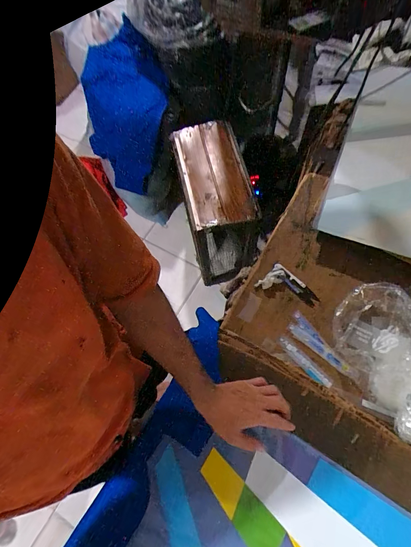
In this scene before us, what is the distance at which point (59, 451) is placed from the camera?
0.329 metres

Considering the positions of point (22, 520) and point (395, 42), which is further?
point (22, 520)

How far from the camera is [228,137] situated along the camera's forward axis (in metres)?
1.141

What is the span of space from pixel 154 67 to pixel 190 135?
41.9 centimetres

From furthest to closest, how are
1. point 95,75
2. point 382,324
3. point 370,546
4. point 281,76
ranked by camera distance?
point 281,76
point 95,75
point 382,324
point 370,546

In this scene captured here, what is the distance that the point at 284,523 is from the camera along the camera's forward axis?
1.556ft

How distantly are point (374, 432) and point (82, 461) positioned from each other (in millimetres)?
485

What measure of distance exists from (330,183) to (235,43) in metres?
0.994

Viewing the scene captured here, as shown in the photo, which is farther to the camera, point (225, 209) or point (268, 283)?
point (225, 209)

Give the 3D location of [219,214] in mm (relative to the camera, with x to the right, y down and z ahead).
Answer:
(48, -204, 987)

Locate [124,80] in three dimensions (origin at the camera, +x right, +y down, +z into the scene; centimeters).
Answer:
(-36.0, -85.8, 128.1)

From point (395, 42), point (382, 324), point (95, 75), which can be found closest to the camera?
point (382, 324)

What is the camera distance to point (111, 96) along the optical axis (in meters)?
1.345

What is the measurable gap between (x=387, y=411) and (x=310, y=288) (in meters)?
0.275

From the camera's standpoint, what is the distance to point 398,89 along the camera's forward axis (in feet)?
2.289

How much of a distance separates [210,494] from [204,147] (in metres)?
1.054

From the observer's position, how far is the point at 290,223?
698 mm

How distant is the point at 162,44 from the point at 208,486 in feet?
4.833

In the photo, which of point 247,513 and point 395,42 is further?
point 395,42

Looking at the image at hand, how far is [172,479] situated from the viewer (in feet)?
1.661

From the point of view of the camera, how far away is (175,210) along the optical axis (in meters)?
1.597

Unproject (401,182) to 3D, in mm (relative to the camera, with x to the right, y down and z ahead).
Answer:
(453, -210, 666)

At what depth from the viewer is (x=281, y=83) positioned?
156.3cm
